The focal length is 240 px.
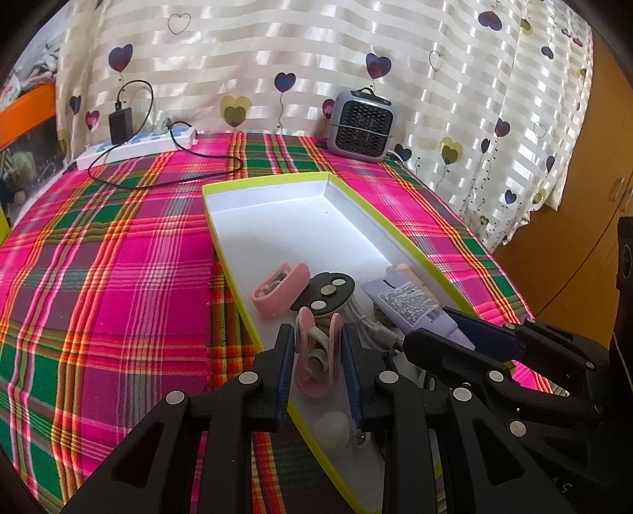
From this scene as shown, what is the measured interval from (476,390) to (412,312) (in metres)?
0.05

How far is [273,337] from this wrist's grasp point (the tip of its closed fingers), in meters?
0.04

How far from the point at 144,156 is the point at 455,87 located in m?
0.68

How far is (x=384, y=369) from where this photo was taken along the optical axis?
0.274 ft

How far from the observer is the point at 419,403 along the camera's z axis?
63 mm

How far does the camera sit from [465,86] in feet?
1.24

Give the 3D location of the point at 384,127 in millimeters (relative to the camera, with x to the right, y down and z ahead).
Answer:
(124, -258, 378)

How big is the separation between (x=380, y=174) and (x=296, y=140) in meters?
0.19

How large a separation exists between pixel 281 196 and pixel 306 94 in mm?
311

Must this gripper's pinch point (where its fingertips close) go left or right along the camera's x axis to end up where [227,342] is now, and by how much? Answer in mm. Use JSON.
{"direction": "left", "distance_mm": 57}

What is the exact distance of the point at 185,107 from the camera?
35.8cm

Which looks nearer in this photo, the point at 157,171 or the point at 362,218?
the point at 362,218

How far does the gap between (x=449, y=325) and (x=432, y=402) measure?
54mm

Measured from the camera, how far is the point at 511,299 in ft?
0.77

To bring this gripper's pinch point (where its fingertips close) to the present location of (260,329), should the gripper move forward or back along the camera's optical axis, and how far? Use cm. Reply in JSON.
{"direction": "forward", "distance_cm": 2.5}

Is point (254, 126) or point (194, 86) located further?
point (254, 126)

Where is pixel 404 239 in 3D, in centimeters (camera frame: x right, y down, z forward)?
(7.9, -2.7, 21.0)

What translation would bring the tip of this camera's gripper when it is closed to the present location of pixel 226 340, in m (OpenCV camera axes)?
(-0.058, 0.011, 0.016)

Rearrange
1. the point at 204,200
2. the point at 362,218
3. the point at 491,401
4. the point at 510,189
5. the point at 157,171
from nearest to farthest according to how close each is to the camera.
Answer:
the point at 491,401 → the point at 204,200 → the point at 362,218 → the point at 157,171 → the point at 510,189

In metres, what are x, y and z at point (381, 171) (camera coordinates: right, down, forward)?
(0.123, -0.185, 0.421)

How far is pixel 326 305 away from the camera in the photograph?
0.15m

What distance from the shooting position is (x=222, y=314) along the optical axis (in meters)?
0.16

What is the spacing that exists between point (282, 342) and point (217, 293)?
0.297 ft

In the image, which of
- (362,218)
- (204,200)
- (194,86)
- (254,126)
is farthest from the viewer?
(254,126)

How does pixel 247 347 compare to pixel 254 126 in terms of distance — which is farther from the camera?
pixel 254 126

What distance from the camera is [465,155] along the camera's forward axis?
0.51 m

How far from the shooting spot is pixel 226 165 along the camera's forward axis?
32.0cm
